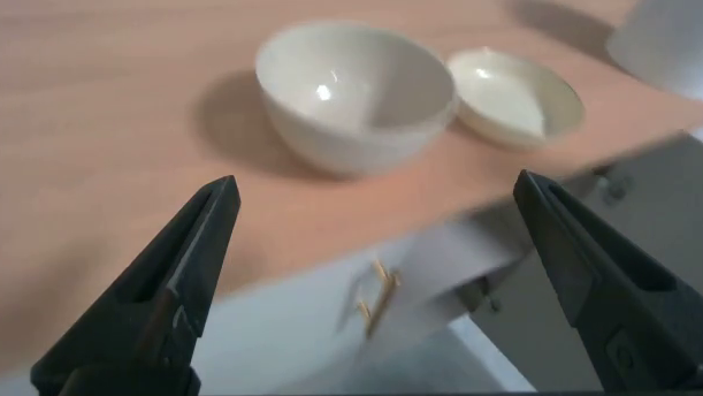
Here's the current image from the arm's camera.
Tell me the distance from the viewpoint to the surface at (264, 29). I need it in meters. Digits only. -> 0.415
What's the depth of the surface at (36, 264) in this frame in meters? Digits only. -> 0.186
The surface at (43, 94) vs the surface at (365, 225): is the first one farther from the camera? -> Yes
